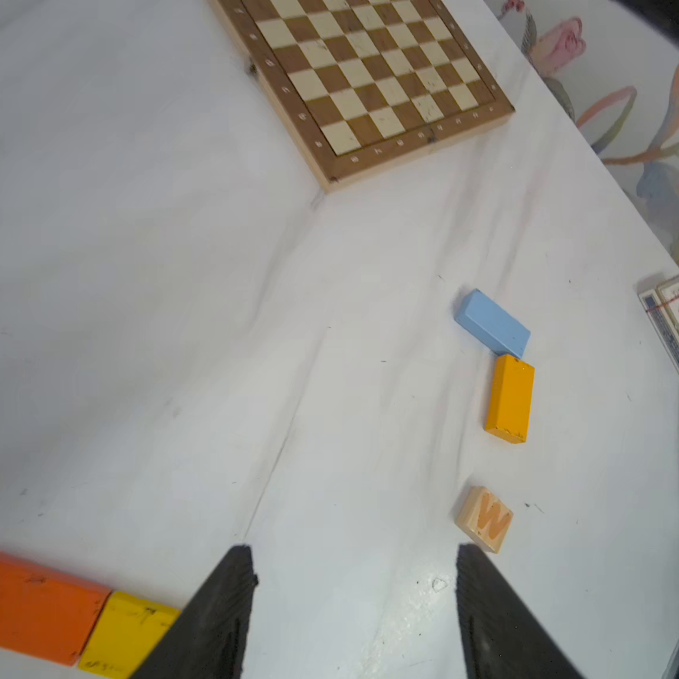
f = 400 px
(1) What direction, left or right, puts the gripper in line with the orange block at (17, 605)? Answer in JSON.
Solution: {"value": "left"}
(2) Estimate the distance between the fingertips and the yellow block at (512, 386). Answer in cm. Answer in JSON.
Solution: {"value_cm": 25.1}
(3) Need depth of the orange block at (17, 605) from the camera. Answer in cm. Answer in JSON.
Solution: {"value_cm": 18.0}
